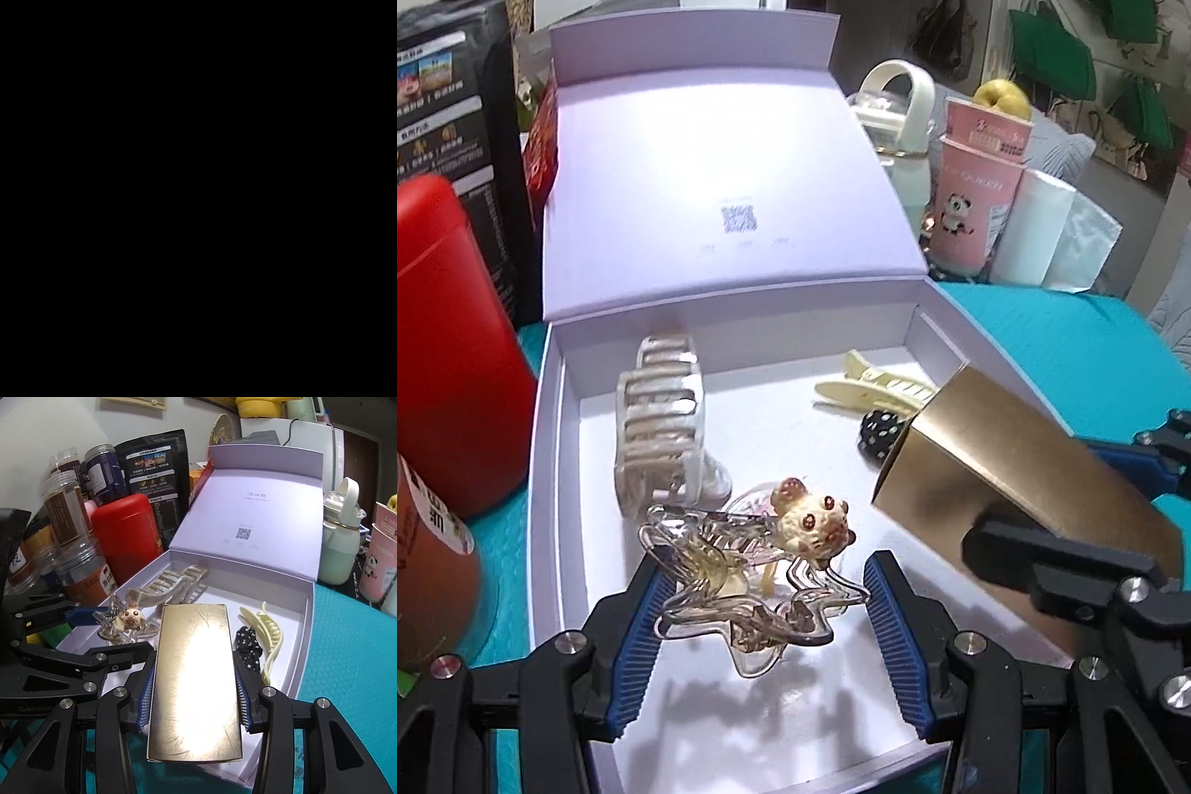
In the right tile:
From where the camera stands, is the cream mouse charm seen at 747,576 or the open white cardboard box seen at 567,518 closer? cream mouse charm
From where this photo was taken, how far away is pixel 880,565 in inches? Just the number. 4.2
Which has the lower depth value, pixel 617,161 or pixel 597,643? pixel 597,643
Does the gap between the lens and pixel 755,97 exceed 6.6 inches? yes
Please verify whether the lens is less than 22 inches from pixel 742,201. yes
Please report the distance between the lens and pixel 458,223. (Unit: inches) Just the number. 5.2
How far is pixel 617,161 from the cream mouse charm seen at 747,576 in inches? Just the number. 9.9
how far apart the open white cardboard box seen at 567,518 and pixel 742,201
(Unit: inches) Just the number. 7.7
